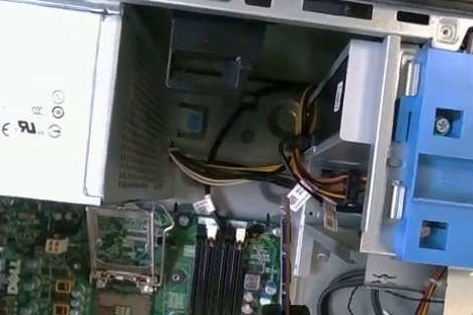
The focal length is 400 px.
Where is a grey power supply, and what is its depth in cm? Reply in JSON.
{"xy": [15, 102], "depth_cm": 15.7}
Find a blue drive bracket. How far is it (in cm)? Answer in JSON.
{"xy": [460, 163], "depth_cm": 16.0}
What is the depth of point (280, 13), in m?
0.15
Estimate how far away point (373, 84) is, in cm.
16.0
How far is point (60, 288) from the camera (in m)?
0.30
